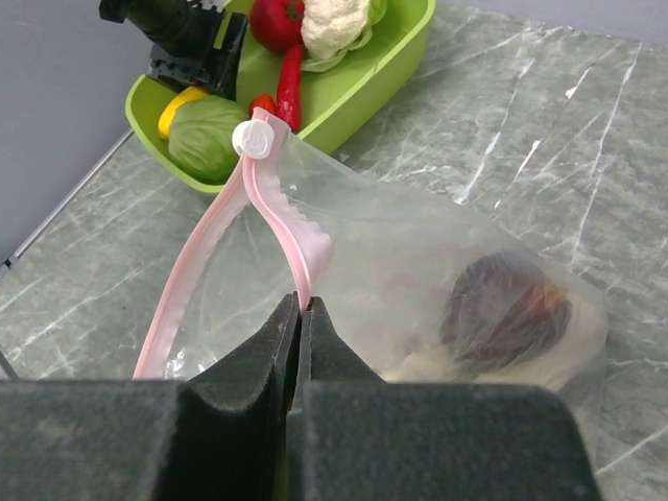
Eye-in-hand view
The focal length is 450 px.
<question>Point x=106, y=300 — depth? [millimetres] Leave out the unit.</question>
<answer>536</answer>
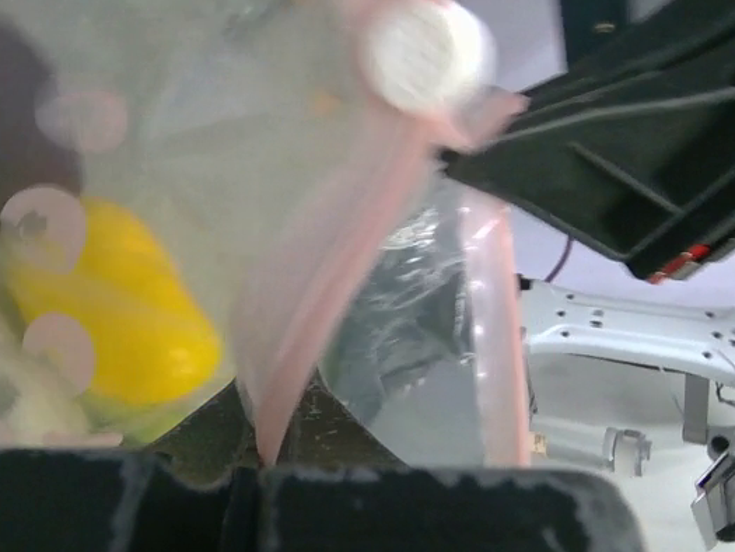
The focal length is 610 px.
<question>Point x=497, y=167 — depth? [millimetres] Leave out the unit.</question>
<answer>169</answer>
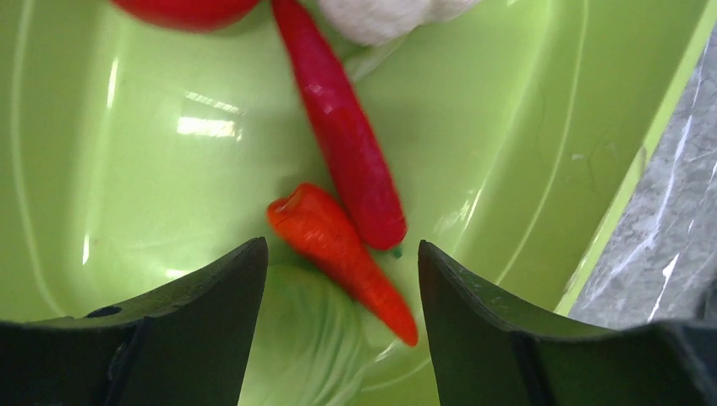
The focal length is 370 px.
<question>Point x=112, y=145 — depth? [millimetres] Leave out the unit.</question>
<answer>196</answer>
